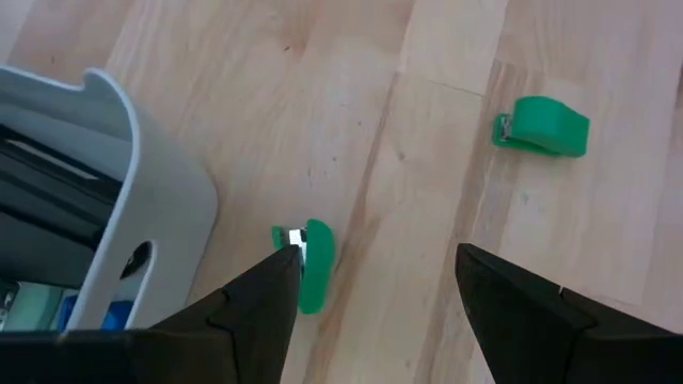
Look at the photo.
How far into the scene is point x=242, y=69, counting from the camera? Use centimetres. 17.4 cm.
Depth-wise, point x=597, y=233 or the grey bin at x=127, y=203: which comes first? The grey bin at x=127, y=203.
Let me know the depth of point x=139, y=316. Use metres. 0.112 m.
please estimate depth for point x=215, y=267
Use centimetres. 15.8 cm.
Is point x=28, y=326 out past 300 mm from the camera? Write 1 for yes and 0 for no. 0
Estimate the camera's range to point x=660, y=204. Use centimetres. 16.5 cm.
